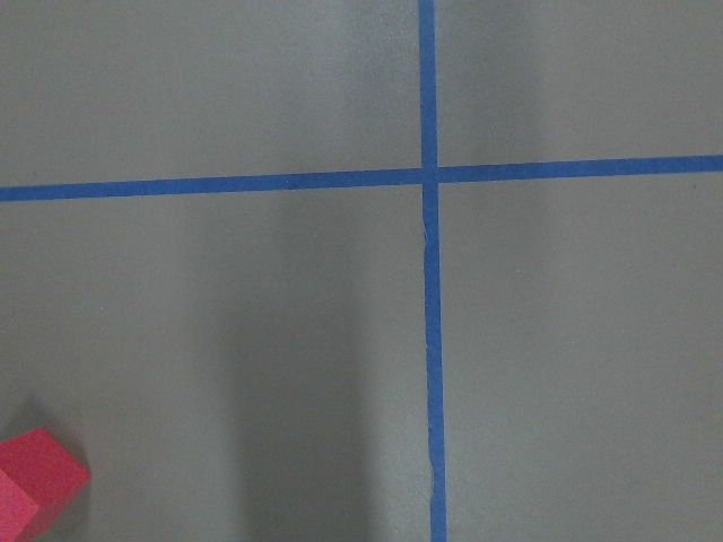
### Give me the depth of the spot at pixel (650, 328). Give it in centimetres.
32.9

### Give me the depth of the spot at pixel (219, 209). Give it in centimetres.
34.9

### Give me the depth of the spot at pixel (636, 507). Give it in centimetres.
33.1

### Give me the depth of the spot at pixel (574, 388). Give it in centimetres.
33.3

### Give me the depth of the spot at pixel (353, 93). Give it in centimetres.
34.1

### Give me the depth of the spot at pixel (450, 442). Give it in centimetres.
33.9

